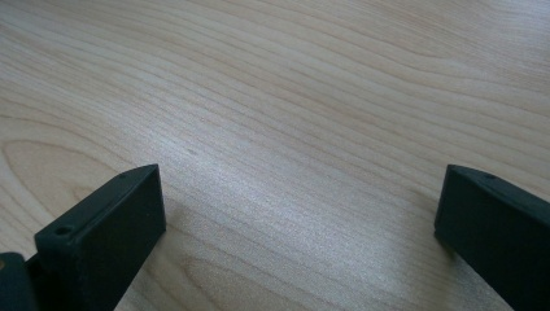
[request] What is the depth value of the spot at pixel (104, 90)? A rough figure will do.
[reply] 12 centimeters
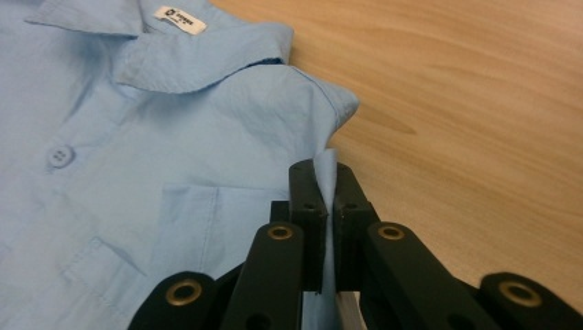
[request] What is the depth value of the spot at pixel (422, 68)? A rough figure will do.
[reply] 17 centimeters
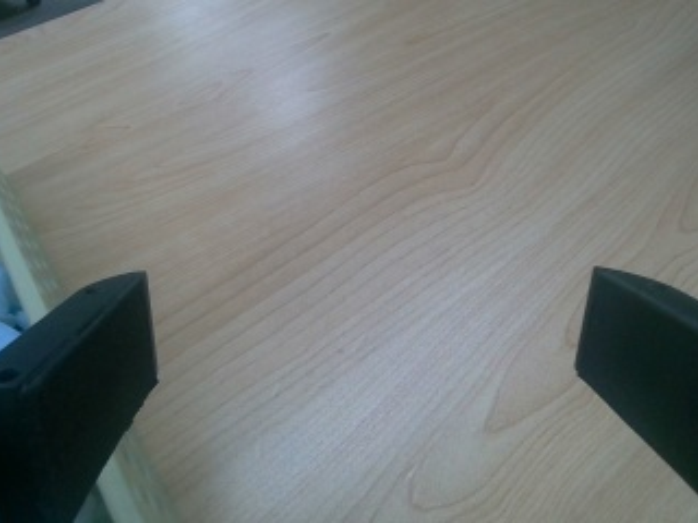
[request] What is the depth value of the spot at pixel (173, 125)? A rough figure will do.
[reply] 31 centimeters
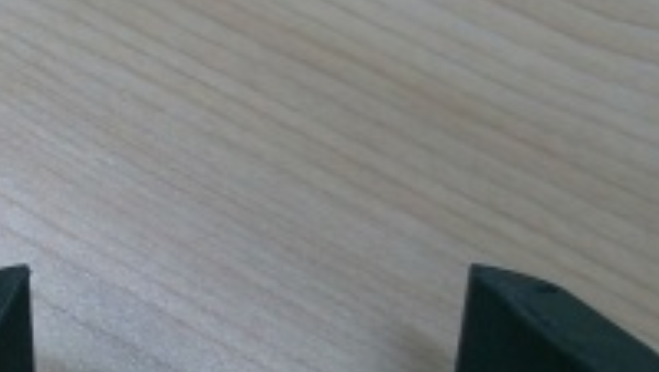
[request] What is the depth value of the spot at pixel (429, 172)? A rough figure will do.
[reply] 13 centimeters
